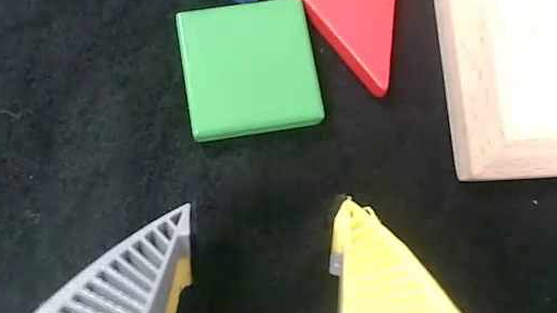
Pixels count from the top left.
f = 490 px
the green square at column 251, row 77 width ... 35 mm
